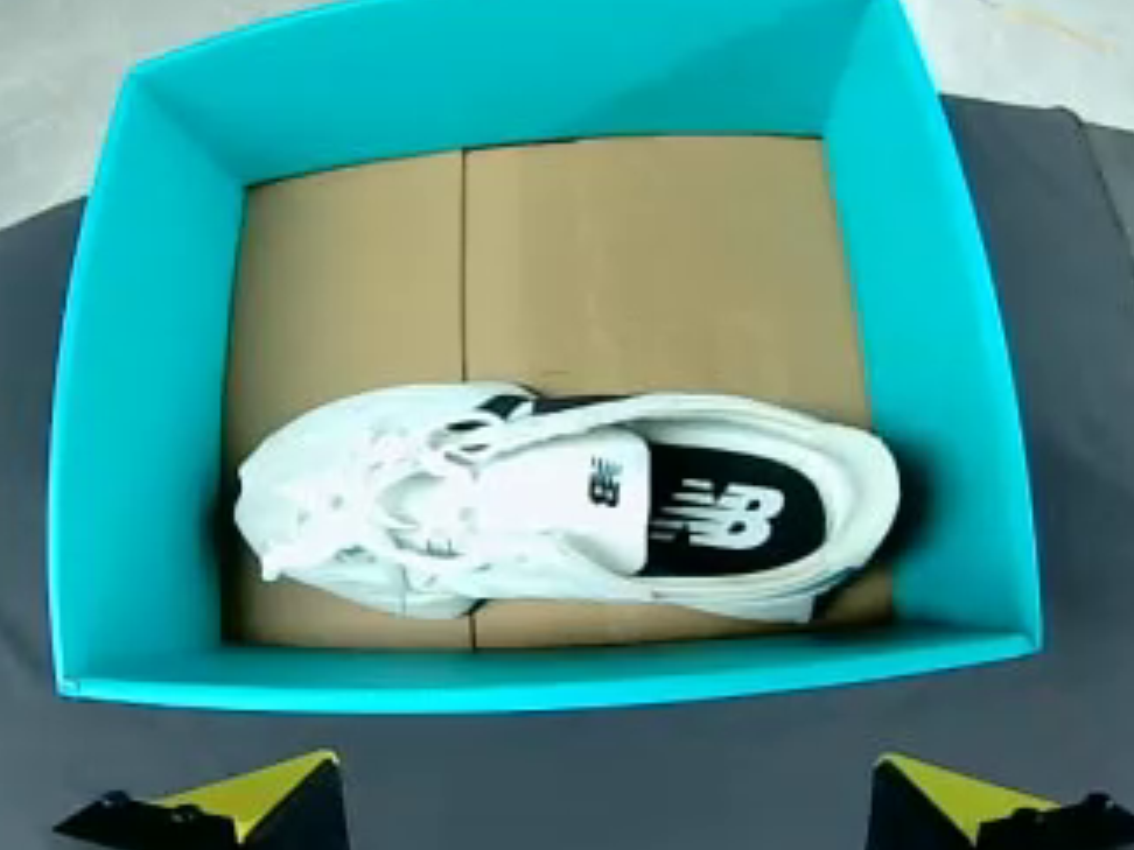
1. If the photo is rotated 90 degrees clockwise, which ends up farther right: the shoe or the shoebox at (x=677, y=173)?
the shoebox
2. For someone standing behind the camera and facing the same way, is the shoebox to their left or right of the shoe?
right
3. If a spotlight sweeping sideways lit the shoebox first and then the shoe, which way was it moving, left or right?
left
